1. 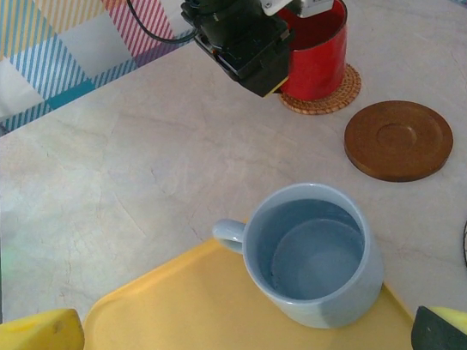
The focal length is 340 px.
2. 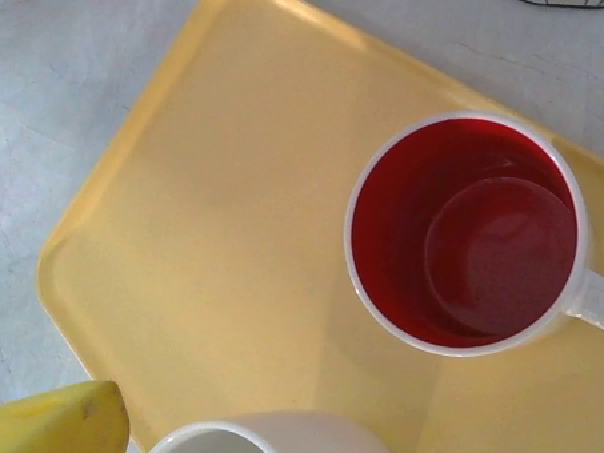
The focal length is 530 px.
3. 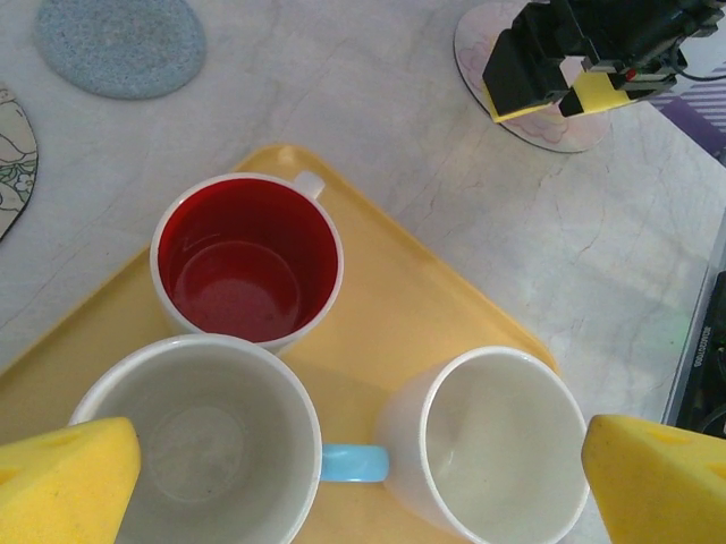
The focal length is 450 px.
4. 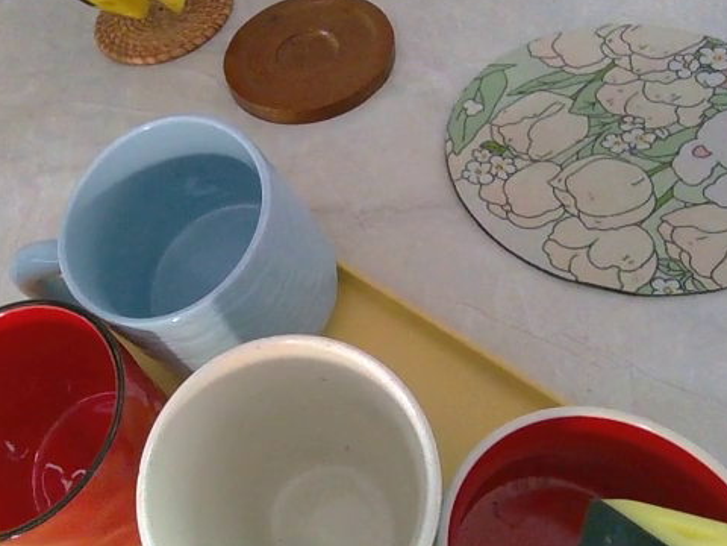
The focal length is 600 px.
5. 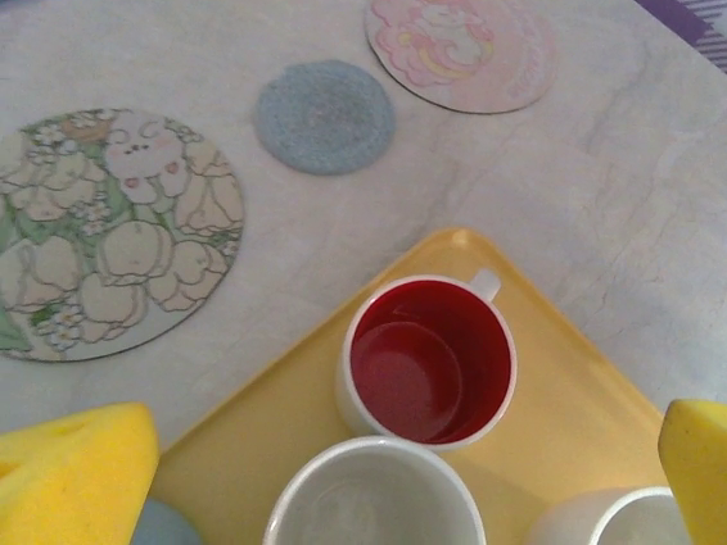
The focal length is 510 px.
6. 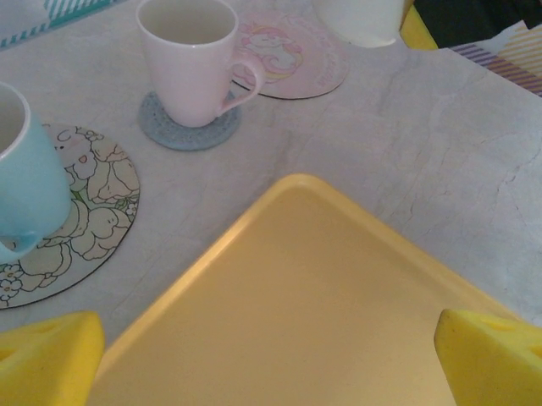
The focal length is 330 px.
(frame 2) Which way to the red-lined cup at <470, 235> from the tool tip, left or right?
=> Right
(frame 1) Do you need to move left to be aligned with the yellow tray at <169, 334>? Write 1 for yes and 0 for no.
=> 1
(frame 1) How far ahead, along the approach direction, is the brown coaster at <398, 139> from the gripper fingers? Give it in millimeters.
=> ~291 millimetres
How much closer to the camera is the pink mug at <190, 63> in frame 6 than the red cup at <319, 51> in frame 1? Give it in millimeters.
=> 87 millimetres
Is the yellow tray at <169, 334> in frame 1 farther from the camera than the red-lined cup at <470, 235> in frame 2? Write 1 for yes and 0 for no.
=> 1
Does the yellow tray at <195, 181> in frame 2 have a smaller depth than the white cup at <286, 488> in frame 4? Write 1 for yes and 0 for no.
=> 0
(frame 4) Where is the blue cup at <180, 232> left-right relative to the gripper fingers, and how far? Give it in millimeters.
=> Left by 54 millimetres
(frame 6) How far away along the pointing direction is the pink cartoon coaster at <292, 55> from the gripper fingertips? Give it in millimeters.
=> ~407 millimetres
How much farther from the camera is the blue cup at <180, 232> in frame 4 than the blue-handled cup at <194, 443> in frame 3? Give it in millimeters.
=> 81 millimetres
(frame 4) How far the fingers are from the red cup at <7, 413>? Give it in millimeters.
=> ~203 millimetres
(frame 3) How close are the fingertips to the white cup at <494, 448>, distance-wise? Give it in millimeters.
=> ~181 millimetres
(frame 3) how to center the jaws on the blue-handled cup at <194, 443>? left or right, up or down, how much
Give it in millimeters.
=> Left by 85 millimetres; down by 109 millimetres
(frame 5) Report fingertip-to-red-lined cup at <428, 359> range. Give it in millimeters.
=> ~225 millimetres
